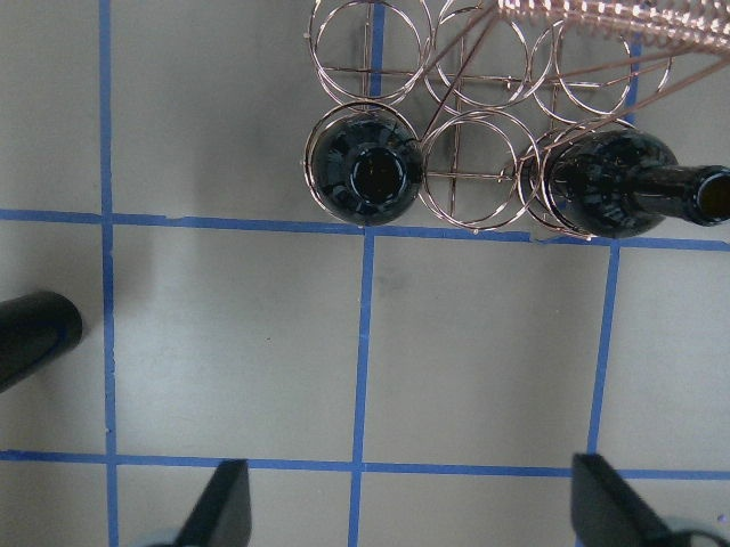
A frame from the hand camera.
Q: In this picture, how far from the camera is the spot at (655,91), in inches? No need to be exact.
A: About 19 in.
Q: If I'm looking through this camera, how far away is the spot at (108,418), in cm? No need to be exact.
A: About 52 cm.
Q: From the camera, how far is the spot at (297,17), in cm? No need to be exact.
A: About 47 cm.
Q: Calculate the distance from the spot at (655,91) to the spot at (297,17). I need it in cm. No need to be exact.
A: About 34 cm.
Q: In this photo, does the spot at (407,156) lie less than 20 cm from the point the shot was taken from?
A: No.
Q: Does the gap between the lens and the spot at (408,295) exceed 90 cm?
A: No.
